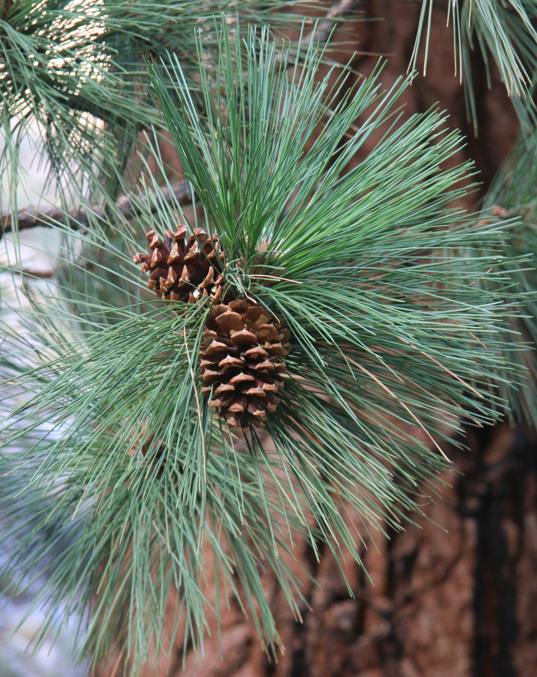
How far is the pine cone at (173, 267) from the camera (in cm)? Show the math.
Endpoints: (133, 258), (223, 258)
Physical size: about 5.3 cm
Size in the image = 223 - 133 = 90 px
Focal length: about 3840 px
Depth = focal length * physical size / size in the image = 3840 * 5.3 / 90 = 226.1 cm
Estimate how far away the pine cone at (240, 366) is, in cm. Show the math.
Endpoints: (243, 300), (244, 432)
Physical size: about 7.8 cm
Size in the image = sqrt((244 - 243)^2 + (432 - 300)^2) = 132 px
Depth = focal length * physical size / size in the image = 3840 * 7.8 / 132 = 226.9 cm
